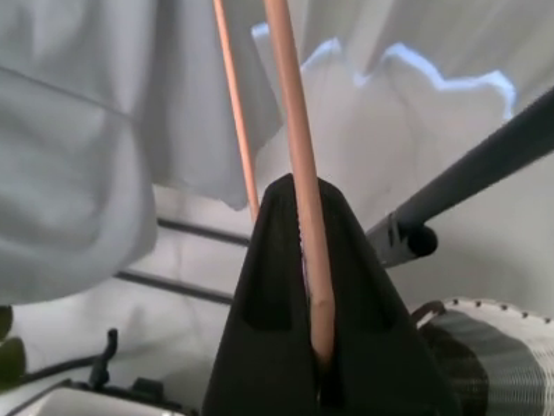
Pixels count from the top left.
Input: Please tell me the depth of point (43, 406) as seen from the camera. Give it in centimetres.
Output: 76
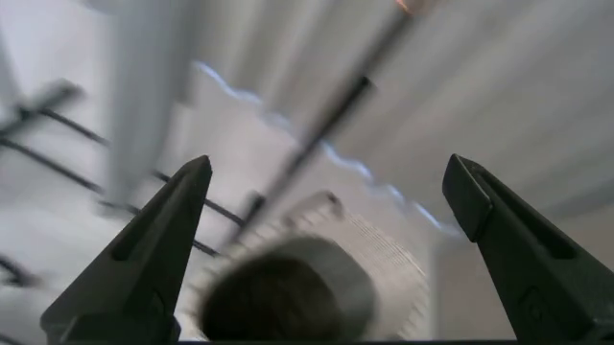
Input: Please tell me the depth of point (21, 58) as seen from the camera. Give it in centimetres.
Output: 101
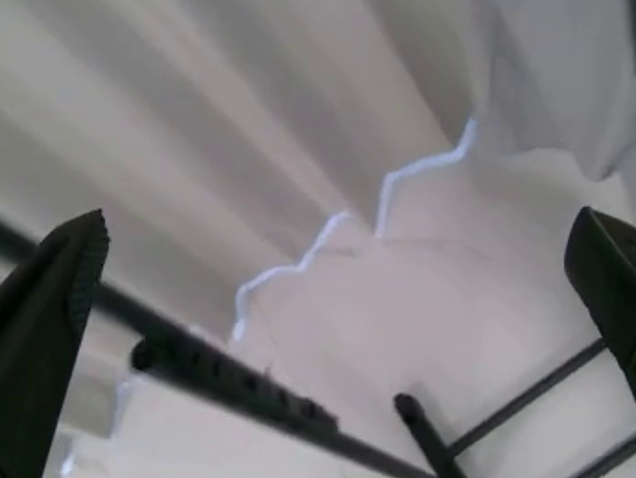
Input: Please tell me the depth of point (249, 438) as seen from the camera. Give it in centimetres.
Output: 118
